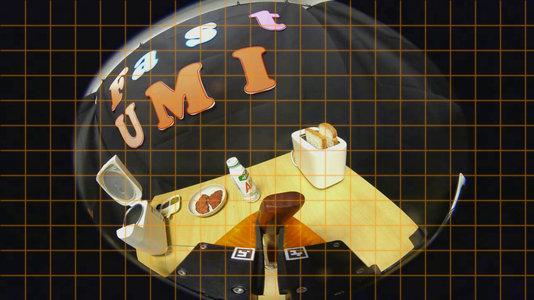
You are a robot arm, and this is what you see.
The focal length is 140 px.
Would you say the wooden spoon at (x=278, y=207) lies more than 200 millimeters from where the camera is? no
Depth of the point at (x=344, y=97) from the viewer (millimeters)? roughly 656 millimeters
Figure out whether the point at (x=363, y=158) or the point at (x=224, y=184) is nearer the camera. the point at (x=224, y=184)
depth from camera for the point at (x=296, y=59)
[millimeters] roughly 531 millimeters
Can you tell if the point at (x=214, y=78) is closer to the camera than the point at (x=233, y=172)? no
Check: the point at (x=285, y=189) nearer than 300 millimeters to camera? no
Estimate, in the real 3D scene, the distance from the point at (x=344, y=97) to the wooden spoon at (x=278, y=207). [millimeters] roughly 848 millimeters
